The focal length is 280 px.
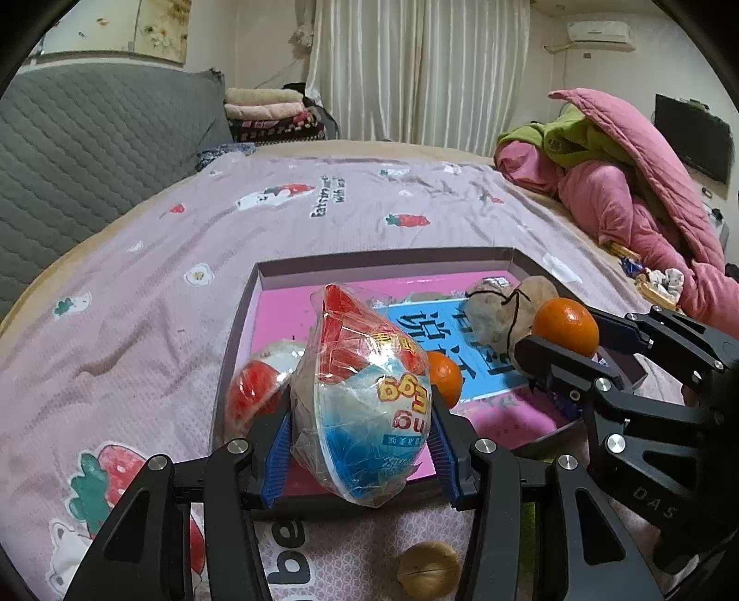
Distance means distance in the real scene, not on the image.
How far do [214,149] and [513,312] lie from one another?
136.3 centimetres

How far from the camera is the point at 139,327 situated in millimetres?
211

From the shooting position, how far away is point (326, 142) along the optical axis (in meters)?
1.291

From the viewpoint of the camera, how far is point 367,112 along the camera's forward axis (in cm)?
214.9

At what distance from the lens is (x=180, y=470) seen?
0.063 meters

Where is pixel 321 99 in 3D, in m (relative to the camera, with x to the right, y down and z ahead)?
(-0.389, -1.929, 1.973)

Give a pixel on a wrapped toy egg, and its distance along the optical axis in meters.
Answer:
[365, 393], 0.080 meters

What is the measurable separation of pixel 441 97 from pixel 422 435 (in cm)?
293.9

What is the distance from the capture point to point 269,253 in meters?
0.335

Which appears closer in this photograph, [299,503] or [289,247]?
[299,503]

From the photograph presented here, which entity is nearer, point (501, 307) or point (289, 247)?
point (501, 307)

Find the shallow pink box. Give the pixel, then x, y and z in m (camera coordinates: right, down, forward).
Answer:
(277, 296), at (-0.085, -0.020, 0.268)

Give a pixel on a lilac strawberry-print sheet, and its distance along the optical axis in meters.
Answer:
(194, 259), 0.307 meters

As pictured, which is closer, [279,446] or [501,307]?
[279,446]

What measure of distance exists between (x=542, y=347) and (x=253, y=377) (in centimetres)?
13.4

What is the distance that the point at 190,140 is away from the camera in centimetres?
89.5

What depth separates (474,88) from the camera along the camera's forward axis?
6.404 feet

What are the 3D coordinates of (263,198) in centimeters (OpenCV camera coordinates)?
(-19.4, -22.5, 48.6)

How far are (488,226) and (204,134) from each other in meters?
1.359

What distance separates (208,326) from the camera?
9.05 inches

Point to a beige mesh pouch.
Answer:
[504,310]
